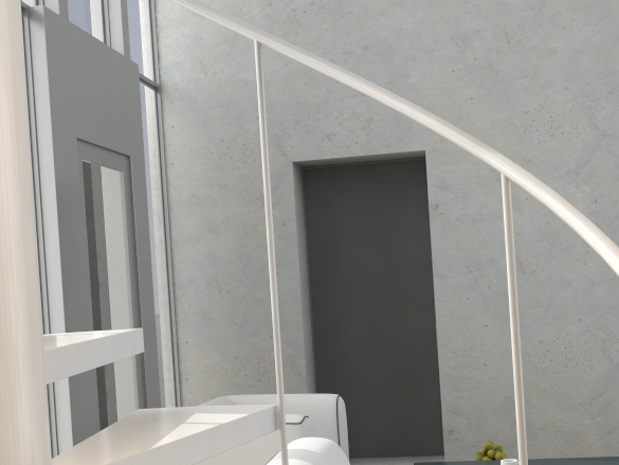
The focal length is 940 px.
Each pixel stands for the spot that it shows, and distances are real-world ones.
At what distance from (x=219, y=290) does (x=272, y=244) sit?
14.1ft

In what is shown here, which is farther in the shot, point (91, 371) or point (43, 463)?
point (91, 371)

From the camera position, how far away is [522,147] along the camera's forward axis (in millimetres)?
6182

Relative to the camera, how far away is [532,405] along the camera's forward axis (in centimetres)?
610

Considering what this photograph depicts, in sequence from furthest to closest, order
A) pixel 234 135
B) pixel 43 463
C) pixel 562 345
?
pixel 234 135 → pixel 562 345 → pixel 43 463

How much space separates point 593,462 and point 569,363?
1943mm

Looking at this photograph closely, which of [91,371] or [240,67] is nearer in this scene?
[91,371]

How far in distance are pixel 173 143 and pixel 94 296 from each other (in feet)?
6.05

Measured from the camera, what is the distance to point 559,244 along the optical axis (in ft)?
20.1

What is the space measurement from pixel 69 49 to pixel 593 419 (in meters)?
3.93

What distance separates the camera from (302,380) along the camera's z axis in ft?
20.8

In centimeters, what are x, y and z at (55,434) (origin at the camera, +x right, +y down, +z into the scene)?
(-123, 98, 450)

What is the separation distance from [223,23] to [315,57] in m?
0.26

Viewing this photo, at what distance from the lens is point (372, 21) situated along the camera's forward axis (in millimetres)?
6373

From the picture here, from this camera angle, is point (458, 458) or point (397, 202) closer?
point (458, 458)

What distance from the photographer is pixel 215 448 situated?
6.31ft

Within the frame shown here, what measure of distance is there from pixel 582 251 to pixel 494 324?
2.40 feet

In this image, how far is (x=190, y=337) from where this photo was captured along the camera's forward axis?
6.49m

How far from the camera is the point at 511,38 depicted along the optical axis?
20.4ft

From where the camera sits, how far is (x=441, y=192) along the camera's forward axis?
6.25 metres

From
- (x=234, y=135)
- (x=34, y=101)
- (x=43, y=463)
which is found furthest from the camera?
(x=234, y=135)

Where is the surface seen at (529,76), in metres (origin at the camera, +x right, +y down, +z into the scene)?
(1.43, -1.01, 6.19)

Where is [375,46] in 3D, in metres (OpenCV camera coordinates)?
(0.44, -1.24, 6.36)
